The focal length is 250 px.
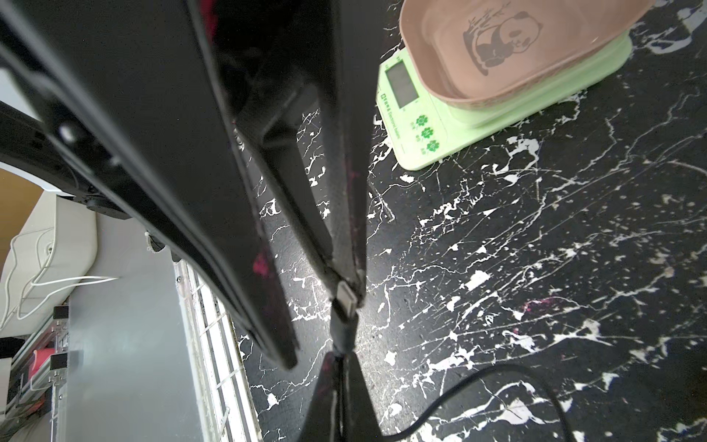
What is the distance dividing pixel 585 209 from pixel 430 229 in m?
0.12

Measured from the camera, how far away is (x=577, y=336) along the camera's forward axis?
0.18 m

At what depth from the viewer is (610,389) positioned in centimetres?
16.6

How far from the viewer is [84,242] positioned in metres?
0.57

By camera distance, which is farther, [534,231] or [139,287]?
[139,287]

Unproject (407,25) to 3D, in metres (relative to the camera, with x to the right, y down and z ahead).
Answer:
(0.057, -0.164, 0.219)

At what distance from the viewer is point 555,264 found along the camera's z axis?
7.58 inches

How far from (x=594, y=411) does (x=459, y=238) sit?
138 mm

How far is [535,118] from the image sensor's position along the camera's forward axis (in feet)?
0.72

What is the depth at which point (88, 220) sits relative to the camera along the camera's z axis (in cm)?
59.5

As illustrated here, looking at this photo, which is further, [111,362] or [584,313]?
[111,362]

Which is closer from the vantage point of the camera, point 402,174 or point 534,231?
point 534,231

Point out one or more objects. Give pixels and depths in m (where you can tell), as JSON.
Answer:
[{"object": "panda tray", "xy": [498, 50], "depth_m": 0.209}, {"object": "black cable", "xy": [476, 376]}]

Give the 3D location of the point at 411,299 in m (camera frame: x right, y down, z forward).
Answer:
(0.065, 0.068, 0.238)

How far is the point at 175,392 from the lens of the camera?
14.58 inches

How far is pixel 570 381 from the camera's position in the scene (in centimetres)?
17.6

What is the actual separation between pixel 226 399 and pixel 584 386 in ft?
1.21

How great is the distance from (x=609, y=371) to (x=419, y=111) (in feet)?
0.79
